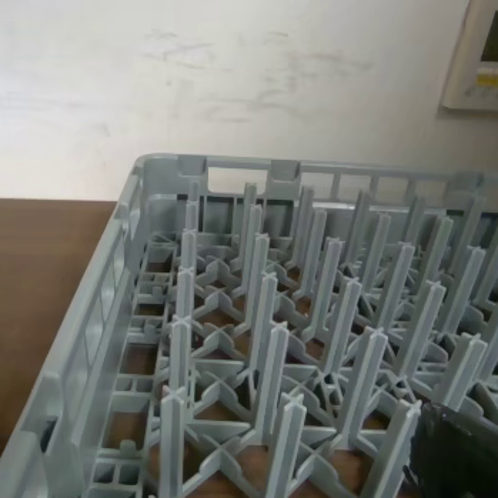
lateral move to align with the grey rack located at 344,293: 9.6 centimetres to the right.
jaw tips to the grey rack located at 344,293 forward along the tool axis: 18.9 centimetres.
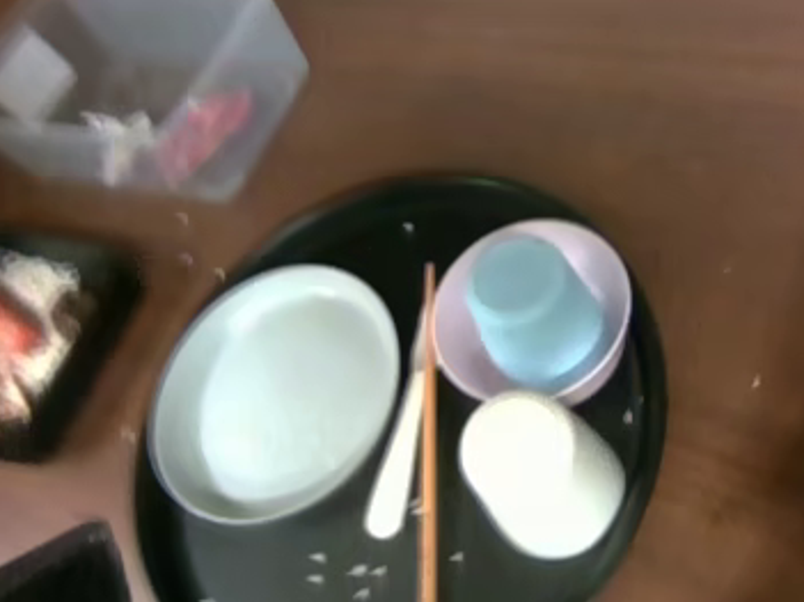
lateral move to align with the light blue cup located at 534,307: 2.9 centimetres to the right.
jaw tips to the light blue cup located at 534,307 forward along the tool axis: 27.8 centimetres.
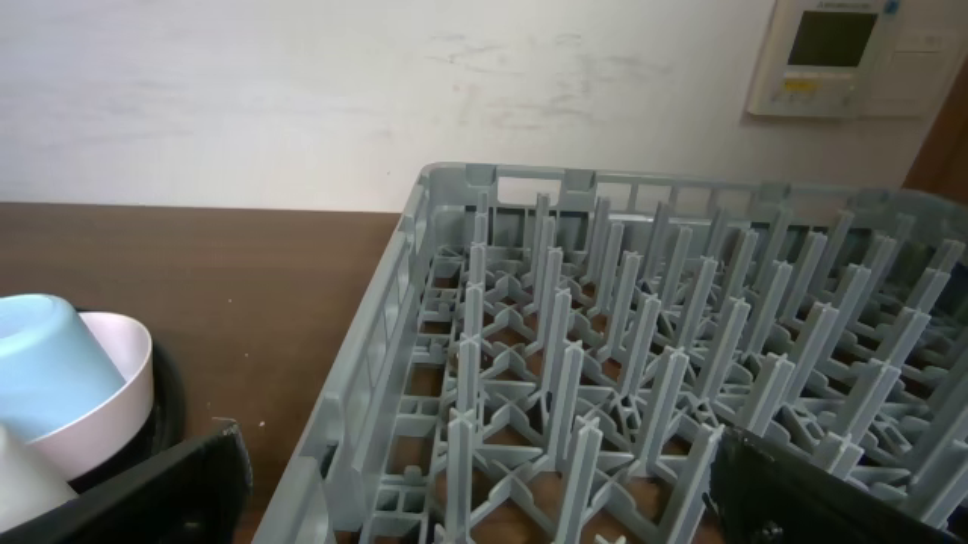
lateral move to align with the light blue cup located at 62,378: 22.8 centimetres to the left.
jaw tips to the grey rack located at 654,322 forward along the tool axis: 18.7 centimetres.
